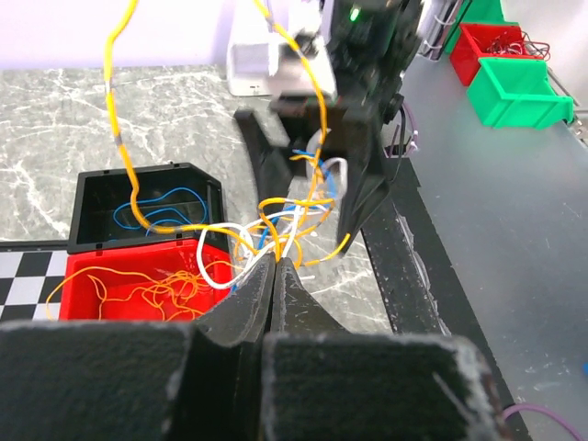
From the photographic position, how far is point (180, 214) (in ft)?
1.70

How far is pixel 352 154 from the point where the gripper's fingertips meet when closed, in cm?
16.7

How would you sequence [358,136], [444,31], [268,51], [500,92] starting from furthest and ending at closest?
[444,31] > [500,92] > [358,136] > [268,51]

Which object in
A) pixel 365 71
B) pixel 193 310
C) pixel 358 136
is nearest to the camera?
pixel 358 136

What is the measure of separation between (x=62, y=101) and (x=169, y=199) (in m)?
0.32

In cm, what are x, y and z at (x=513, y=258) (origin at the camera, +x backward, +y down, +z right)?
(-54.3, 5.5, 33.6)

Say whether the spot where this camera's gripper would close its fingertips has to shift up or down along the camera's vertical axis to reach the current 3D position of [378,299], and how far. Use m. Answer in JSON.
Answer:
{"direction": "down", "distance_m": 0.086}

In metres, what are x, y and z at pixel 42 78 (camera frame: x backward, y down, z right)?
(-0.666, -0.270, -0.469)

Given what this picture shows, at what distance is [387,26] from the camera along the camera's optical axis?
0.966ft

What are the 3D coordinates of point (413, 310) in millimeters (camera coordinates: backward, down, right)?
(-485, 119, 164)

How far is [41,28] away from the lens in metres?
0.66

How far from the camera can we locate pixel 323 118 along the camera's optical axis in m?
0.30

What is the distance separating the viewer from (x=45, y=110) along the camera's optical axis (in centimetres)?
62.3

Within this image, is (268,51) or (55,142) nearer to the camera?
(268,51)

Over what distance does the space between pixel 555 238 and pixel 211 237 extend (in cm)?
53.9

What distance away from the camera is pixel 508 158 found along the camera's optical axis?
66.2 centimetres

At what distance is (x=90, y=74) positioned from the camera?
2.248 feet

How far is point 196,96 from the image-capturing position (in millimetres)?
676

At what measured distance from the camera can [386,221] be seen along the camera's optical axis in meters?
0.56

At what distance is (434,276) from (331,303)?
0.16 meters

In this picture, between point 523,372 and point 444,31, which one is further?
point 444,31

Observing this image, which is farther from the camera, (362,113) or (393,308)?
(393,308)

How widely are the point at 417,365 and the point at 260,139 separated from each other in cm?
30.9

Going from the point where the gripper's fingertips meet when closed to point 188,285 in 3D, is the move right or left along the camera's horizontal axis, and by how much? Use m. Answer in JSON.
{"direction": "left", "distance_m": 0.128}

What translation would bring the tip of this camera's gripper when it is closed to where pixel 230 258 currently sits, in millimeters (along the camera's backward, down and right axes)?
(-316, 29, -75)

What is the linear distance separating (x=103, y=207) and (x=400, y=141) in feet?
1.61

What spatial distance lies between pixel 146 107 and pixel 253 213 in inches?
11.93
